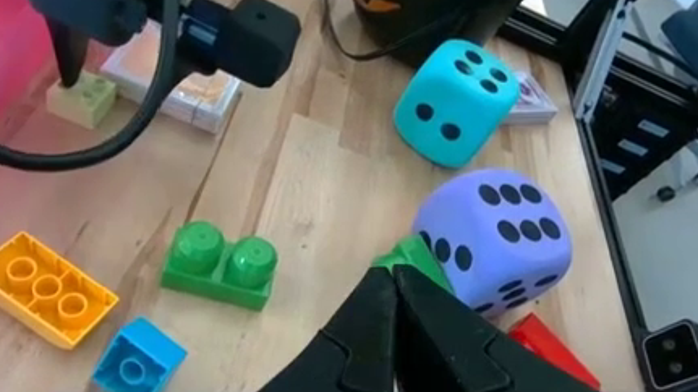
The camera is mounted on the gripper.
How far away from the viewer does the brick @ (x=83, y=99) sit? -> It's 35.0 centimeters away.
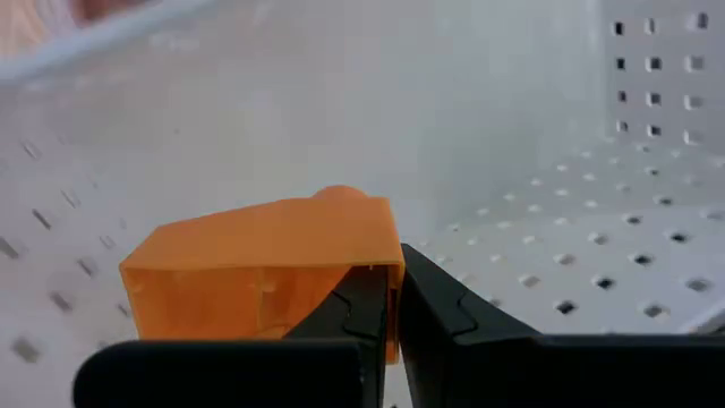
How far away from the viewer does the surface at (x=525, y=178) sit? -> It's 23.0 centimeters away.
